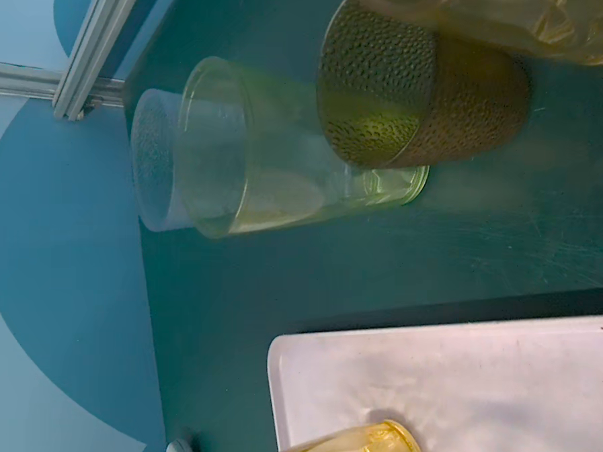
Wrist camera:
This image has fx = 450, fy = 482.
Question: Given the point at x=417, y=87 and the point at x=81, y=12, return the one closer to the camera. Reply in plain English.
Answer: the point at x=417, y=87

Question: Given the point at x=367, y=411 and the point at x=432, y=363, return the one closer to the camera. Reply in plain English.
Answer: the point at x=432, y=363

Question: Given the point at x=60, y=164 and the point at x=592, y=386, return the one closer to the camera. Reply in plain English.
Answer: the point at x=592, y=386

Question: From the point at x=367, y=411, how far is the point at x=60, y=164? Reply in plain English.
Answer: 653 mm or so.

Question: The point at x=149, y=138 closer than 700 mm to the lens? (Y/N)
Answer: Y

